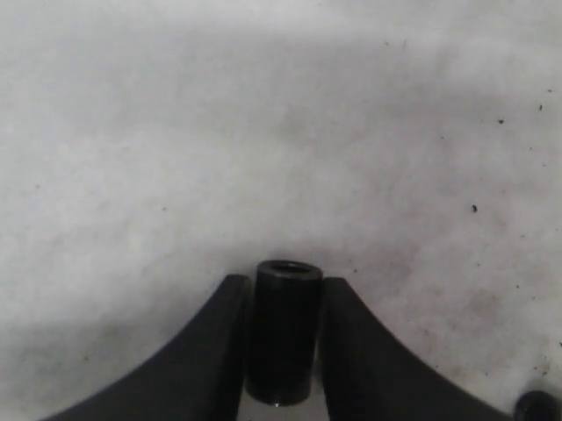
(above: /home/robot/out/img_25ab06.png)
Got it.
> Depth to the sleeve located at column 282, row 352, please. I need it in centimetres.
10.5 centimetres
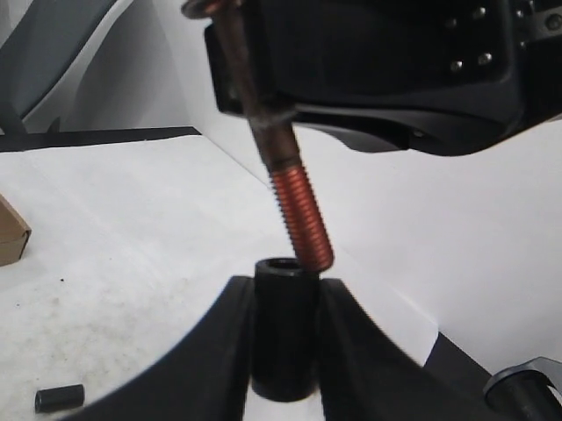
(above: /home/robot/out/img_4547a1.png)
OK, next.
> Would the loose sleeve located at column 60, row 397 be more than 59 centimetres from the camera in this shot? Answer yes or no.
No
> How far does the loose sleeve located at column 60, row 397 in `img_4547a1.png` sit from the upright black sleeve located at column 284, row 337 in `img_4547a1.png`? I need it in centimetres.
32.8 centimetres
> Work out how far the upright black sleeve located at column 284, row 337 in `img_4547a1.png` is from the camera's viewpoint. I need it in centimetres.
10.5 centimetres
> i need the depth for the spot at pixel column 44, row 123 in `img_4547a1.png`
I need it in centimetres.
81.3 centimetres
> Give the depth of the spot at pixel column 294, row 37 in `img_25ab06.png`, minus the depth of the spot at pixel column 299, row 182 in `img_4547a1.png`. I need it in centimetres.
2.2 centimetres
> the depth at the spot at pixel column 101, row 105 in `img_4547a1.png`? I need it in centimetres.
107.5 centimetres
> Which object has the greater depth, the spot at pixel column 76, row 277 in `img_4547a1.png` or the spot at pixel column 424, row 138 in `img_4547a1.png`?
The spot at pixel column 76, row 277 in `img_4547a1.png`
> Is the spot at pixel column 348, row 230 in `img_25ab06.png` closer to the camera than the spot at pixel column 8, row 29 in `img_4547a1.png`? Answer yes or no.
Yes
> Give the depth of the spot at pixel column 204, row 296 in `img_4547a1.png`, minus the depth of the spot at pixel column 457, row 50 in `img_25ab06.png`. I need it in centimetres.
41.1 centimetres
